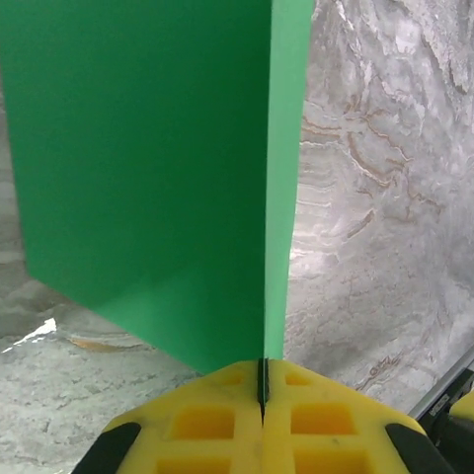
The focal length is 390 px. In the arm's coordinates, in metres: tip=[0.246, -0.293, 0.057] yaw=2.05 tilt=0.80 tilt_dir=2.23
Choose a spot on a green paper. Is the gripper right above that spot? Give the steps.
Green paper: pixel (154, 113)
Going straight down, the gripper lands at: (159, 316)
Offset right in the picture ≈ -0.016 m
Offset up in the picture ≈ 0.061 m
Picture right, in the arm's axes = (cos(yaw), sin(yaw)) = (cos(2.05), sin(2.05)) = (-0.461, 0.887)
Picture up, in the arm's axes = (-sin(yaw), cos(yaw)) = (-0.887, -0.461)
Move = offset right × picture right + offset up × picture up = -0.016 × (-0.461, 0.887) + 0.061 × (-0.887, -0.461) = (-0.047, -0.042) m
Target = tip + move = (0.246, -0.293) + (-0.047, -0.042) = (0.199, -0.335) m
Length of the move = √((-0.047)² + (-0.042)²) = 0.063 m
Lined up (within 0.02 m)? 0.063 ≥ 0.02, so no
